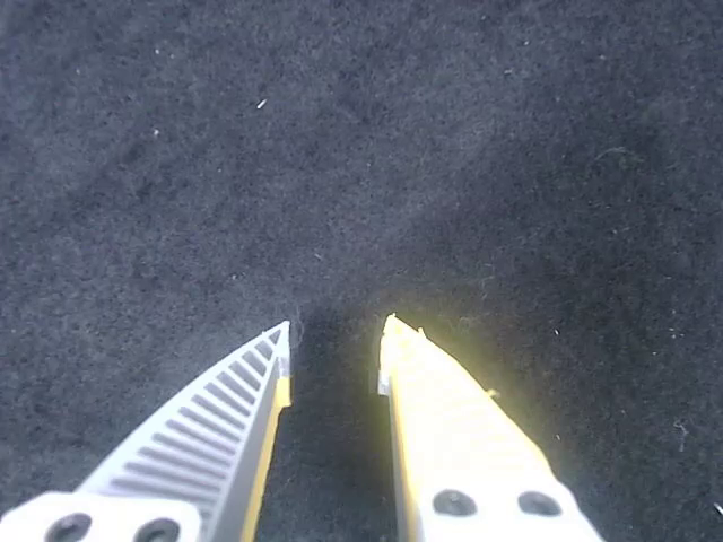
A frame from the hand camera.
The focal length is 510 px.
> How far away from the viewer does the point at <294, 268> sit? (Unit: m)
about 0.130 meters
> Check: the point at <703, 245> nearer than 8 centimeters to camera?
no
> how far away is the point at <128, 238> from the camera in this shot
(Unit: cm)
about 12.8 centimeters
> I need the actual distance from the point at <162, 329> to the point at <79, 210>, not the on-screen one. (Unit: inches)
about 1.4 inches
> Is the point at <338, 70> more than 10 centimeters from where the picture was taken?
yes
